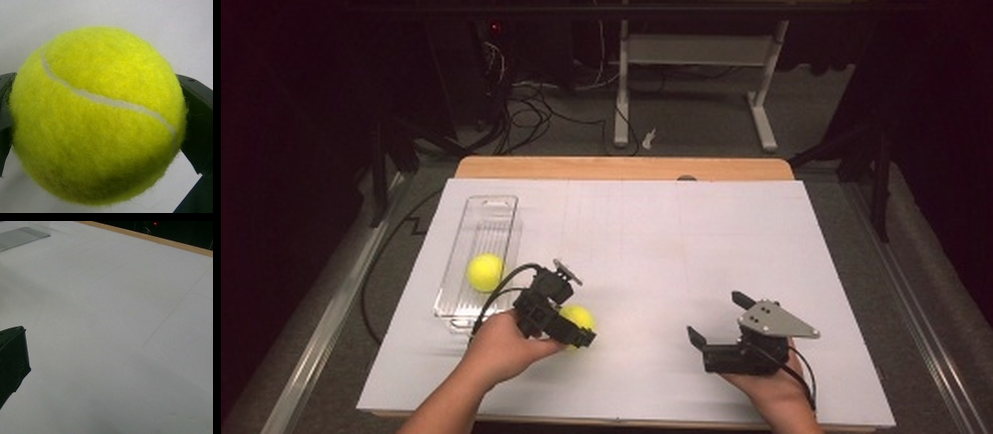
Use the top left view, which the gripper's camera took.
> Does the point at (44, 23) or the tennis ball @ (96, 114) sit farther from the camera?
The point at (44, 23) is more distant.
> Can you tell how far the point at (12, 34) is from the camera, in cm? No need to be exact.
Looks like 13 centimetres.
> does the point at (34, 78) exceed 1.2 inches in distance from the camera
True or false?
True.
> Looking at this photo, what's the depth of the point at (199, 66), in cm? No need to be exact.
That's 19 centimetres.
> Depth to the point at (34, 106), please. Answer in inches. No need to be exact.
About 2 inches from the camera.
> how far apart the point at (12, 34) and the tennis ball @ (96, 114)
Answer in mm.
Looks like 107 millimetres.
